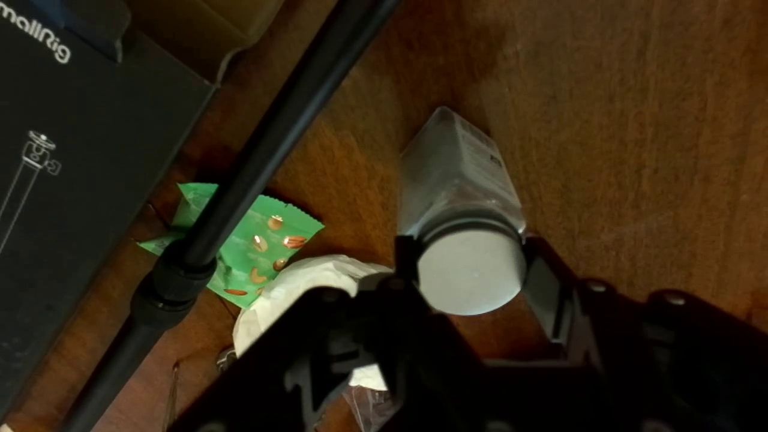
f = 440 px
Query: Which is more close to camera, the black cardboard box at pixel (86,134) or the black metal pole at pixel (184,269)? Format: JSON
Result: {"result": "black cardboard box"}
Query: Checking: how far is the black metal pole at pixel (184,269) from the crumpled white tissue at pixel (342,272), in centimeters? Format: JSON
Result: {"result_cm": 9.1}
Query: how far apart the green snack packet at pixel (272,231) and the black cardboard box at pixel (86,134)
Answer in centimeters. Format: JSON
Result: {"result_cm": 11.5}
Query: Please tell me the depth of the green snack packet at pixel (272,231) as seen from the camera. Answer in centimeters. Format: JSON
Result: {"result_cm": 27.3}
